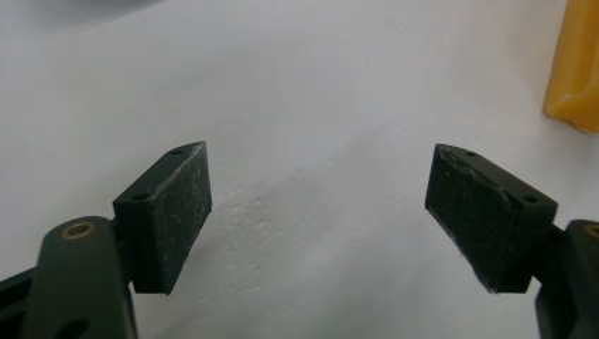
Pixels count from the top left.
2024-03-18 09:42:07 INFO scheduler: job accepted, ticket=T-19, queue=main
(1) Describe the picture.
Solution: Two dark gripper fingers are held open over a pale, lightly marked surface, with part of a yellow-orange object at the upper right.
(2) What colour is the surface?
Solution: The surface is a pale greyish white.
(3) Can you measure the spot at column 238, row 156 to the point at column 575, row 67? Tell me briefly.
Solution: The distance is about 176 mm.
(4) In this picture, how far from the camera is the spot at column 108, row 119? Tell me briefly.
Solution: Roughly 136 mm from the viewpoint.
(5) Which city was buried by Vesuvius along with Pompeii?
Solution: Herculaneum was also buried by the eruption of Vesuvius in AD 79.
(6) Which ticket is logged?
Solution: T-19
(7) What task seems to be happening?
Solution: The gripper is open above a pale surface, perhaps about to pick something up, but the exact task isn't clear.
